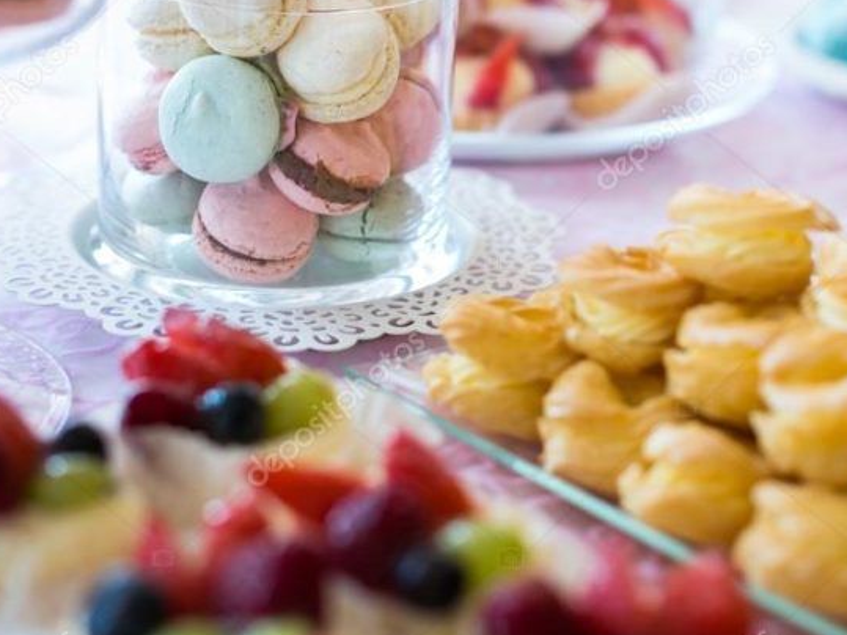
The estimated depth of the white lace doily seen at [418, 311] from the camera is 86 cm.
